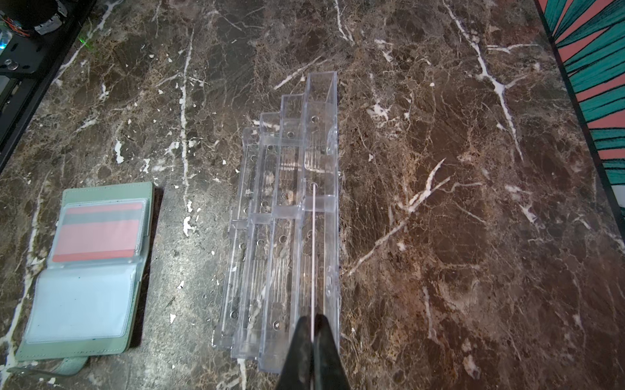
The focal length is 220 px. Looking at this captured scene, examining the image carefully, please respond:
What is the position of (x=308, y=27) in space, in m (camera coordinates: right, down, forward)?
(-0.002, -0.247, 0.332)

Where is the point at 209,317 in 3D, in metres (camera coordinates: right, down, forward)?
(-0.097, 0.104, 0.211)

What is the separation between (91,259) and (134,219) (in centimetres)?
5.2

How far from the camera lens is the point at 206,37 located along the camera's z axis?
1.087 feet

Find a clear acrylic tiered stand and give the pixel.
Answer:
(287, 219)

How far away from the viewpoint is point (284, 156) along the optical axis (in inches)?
10.37

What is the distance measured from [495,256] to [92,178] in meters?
0.46

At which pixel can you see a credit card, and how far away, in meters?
(99, 232), 0.230 meters

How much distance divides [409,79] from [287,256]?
269mm

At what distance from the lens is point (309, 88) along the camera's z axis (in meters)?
0.29

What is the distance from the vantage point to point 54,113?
0.964ft

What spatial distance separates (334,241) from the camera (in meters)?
0.23

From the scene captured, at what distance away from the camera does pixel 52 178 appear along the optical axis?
0.26 m

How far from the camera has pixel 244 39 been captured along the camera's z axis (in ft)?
1.07

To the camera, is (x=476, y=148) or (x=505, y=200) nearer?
(x=505, y=200)

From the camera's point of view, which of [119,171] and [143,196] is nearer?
[143,196]

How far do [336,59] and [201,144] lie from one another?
21.5 cm

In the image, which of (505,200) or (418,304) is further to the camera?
(505,200)

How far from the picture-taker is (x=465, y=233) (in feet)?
0.75

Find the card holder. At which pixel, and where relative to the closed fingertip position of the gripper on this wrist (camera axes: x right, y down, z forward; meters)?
(108,188), offset (-0.226, -0.064, 0.152)
